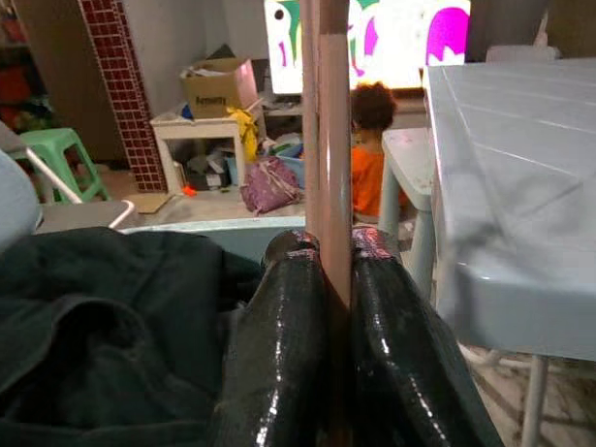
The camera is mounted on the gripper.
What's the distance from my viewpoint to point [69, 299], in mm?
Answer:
265 mm.
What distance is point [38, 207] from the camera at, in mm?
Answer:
1038 mm.
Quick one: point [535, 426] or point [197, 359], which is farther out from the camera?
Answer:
Point [535, 426].
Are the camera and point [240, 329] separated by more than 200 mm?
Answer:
No.
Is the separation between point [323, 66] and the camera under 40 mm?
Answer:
No.
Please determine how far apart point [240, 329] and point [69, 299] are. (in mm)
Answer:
247 mm.
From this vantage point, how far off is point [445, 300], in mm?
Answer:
212 mm.
